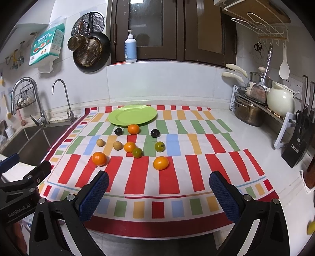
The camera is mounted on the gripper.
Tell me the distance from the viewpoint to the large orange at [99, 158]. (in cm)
27.8 centimetres.
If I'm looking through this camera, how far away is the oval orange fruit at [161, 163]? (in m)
0.281 metres.
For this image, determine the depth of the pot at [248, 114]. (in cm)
49.2 centimetres.
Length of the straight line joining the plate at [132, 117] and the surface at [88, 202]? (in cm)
48.2 centimetres.
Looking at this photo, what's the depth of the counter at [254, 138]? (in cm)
40.1 centimetres.
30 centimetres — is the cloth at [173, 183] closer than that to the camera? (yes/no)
Yes.
